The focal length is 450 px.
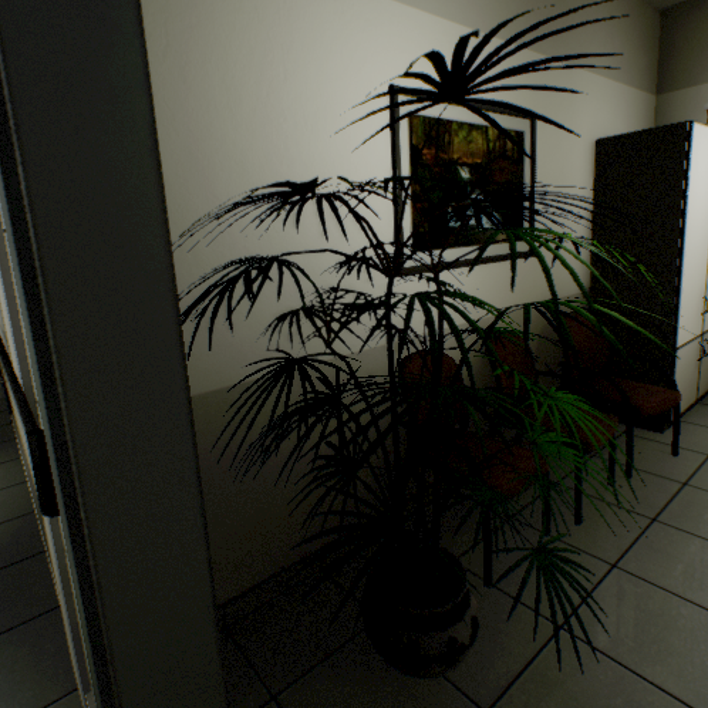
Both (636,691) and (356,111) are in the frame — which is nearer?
(636,691)

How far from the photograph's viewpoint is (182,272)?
1576 mm

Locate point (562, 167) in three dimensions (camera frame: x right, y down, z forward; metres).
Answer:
(1.45, -1.33, 3.22)

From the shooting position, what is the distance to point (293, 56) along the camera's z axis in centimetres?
172

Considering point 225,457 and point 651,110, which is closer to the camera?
point 225,457

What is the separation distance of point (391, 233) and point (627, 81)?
9.84ft

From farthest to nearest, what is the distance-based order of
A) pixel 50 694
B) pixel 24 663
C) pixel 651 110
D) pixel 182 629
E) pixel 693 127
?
pixel 651 110, pixel 693 127, pixel 24 663, pixel 50 694, pixel 182 629

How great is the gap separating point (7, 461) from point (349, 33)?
12.6 feet

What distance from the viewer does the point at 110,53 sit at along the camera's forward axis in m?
0.66

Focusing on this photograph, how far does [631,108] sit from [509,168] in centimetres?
195

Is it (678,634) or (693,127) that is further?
(693,127)

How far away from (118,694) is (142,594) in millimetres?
182

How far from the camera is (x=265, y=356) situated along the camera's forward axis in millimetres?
1862

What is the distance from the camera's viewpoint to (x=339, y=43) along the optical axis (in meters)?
1.85

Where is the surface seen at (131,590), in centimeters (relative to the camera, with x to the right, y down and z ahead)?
(-41, 43, 83)

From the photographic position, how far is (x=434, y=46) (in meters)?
2.22

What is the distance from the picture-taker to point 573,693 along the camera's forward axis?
5.44ft

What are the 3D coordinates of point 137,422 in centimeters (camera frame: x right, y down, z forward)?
(-38, 12, 79)

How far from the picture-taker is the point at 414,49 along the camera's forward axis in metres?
2.14

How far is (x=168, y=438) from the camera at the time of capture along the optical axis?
2.72ft

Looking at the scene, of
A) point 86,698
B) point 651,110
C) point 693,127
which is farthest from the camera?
point 651,110

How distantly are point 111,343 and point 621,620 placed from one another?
2.16 metres

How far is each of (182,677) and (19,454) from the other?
356cm
